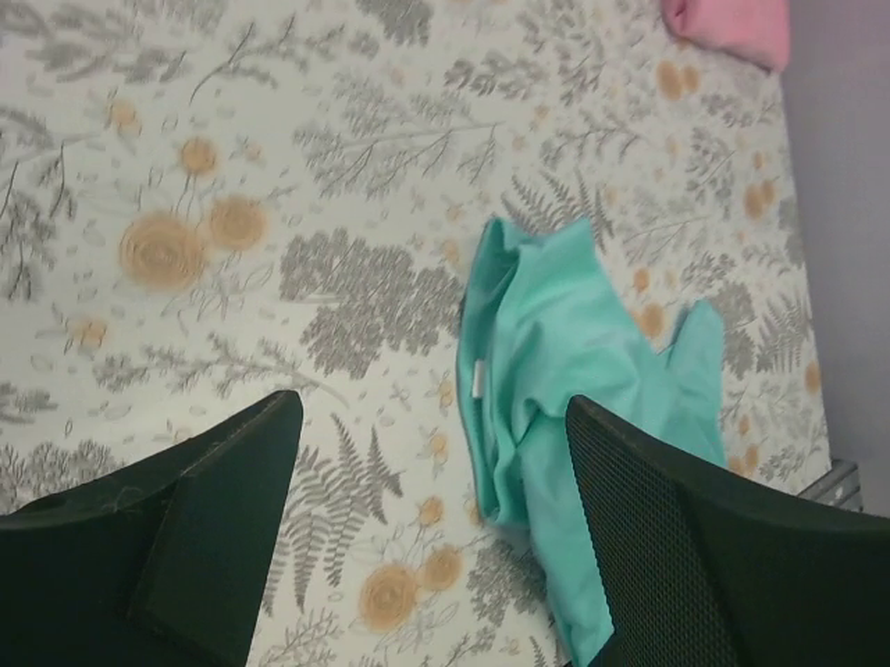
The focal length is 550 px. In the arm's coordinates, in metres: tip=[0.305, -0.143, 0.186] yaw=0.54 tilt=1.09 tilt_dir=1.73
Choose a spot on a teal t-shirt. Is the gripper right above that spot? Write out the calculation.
Teal t-shirt: at (548, 332)
Spot straight below the gripper: (246, 395)
Error right in the picture ≈ 0.177 m
Error up in the picture ≈ 0.040 m
Picture right, in the arm's axes = (cos(yaw), sin(yaw)) = (cos(0.54), sin(0.54)) = (0.858, 0.514)
Picture up, in the arm's axes = (-sin(yaw), cos(yaw)) = (-0.514, 0.858)
Move = error right · picture right + error up · picture up = 0.177 · (0.858, 0.514) + 0.040 · (-0.514, 0.858) = (0.131, 0.125) m
Goal = tip + move = (0.305, -0.143) + (0.131, 0.125) = (0.436, -0.018) m
Distance to move = √(0.131² + 0.125²) = 0.181 m
Lined up (within 0.02 m)? 0.181 ≥ 0.02, so no
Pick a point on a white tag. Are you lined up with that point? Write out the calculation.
White tag: at (480, 364)
Spot straight below the gripper: (246, 395)
Error right in the picture ≈ 0.152 m
Error up in the picture ≈ 0.020 m
Picture right, in the arm's axes = (cos(yaw), sin(yaw)) = (cos(0.54), sin(0.54)) = (0.858, 0.514)
Picture up, in the arm's axes = (-sin(yaw), cos(yaw)) = (-0.514, 0.858)
Move = error right · picture right + error up · picture up = 0.152 · (0.858, 0.514) + 0.020 · (-0.514, 0.858) = (0.120, 0.095) m
Goal = tip + move = (0.305, -0.143) + (0.120, 0.095) = (0.425, -0.048) m
Distance to move = √(0.120² + 0.095²) = 0.153 m
Lined up (within 0.02 m)? 0.153 ≥ 0.02, so no
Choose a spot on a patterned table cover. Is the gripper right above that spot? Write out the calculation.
Patterned table cover: at (252, 191)
Spot straight below the gripper: (246, 395)
Error right in the picture ≈ -0.002 m
Error up in the picture ≈ 0.112 m
Picture right, in the arm's axes = (cos(yaw), sin(yaw)) = (cos(0.54), sin(0.54)) = (0.858, 0.514)
Picture up, in the arm's axes = (-sin(yaw), cos(yaw)) = (-0.514, 0.858)
Move = error right · picture right + error up · picture up = -0.002 · (0.858, 0.514) + 0.112 · (-0.514, 0.858) = (-0.059, 0.095) m
Goal = tip + move = (0.305, -0.143) + (-0.059, 0.095) = (0.246, -0.048) m
Distance to move = √((-0.059)² + 0.095²) = 0.112 m
Lined up (within 0.02 m)? 0.112 ≥ 0.02, so no
